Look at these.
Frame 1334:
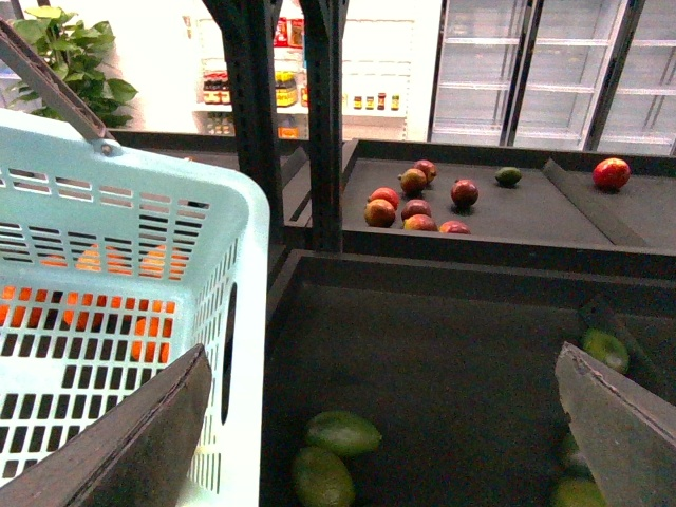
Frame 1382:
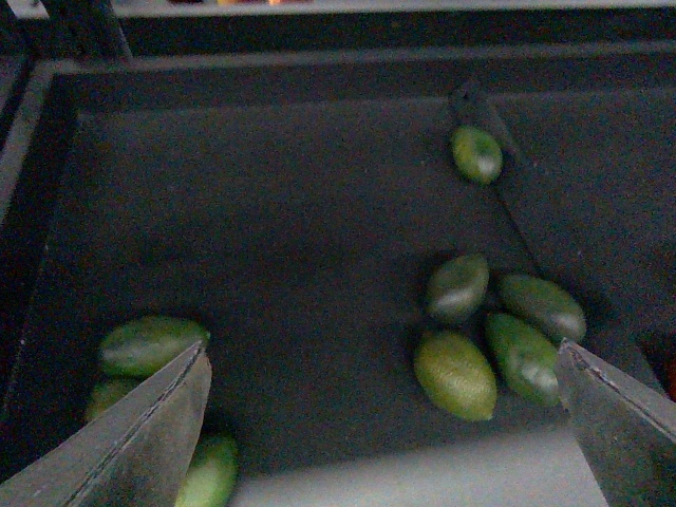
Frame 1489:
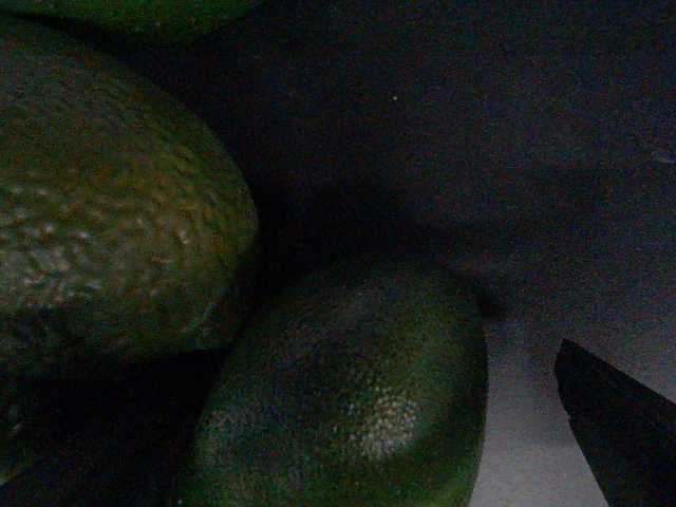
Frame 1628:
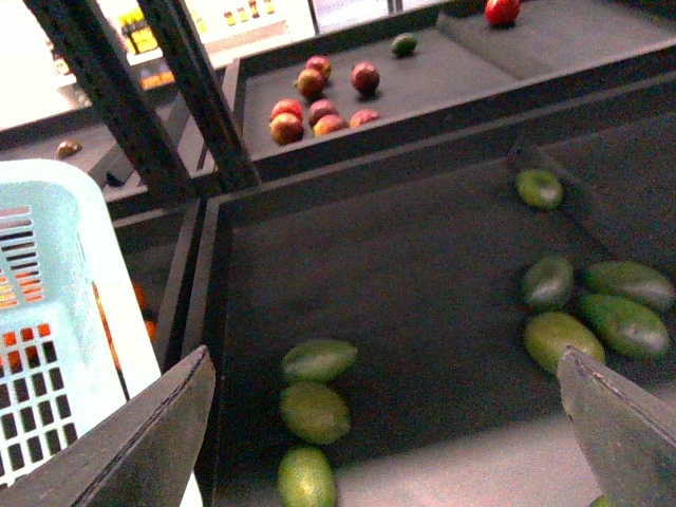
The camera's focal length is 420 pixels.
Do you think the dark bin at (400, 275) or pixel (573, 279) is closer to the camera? pixel (573, 279)
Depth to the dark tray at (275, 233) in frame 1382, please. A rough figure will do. 533mm
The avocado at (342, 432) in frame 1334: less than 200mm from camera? no
